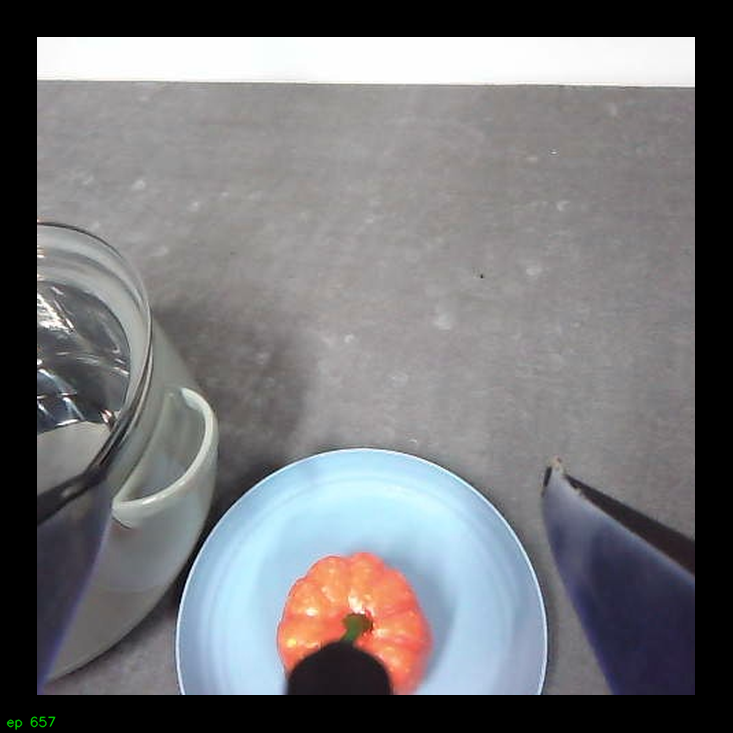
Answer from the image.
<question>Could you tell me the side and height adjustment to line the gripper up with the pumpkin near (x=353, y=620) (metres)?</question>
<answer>right 0.012 / down 0.151</answer>
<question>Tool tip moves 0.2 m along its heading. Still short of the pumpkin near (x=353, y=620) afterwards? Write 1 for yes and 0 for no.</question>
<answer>0</answer>
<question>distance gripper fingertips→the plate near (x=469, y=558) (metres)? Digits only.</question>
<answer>0.259</answer>
